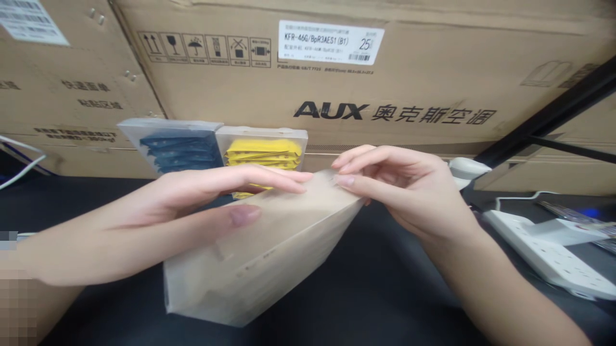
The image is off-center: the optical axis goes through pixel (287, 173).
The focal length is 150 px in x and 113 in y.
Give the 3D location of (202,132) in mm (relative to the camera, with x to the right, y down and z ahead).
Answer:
(-139, -89, 247)

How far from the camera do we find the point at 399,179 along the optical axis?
142mm

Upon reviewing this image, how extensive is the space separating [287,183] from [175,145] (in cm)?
27.2

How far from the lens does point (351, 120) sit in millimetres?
292

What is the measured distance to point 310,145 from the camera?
1.046 feet

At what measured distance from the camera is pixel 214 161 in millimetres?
293

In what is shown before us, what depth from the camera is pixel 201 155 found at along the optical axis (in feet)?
0.932

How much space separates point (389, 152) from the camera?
0.390ft

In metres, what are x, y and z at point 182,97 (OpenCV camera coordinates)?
(-0.184, -0.175, 0.263)

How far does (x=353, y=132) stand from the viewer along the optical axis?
312 millimetres

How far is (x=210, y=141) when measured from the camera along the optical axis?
260mm

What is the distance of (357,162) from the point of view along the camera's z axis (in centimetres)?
11.8

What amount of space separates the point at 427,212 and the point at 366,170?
66mm

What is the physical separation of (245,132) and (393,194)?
228 millimetres

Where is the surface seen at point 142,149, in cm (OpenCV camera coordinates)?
(-26.3, -5.7, 27.4)
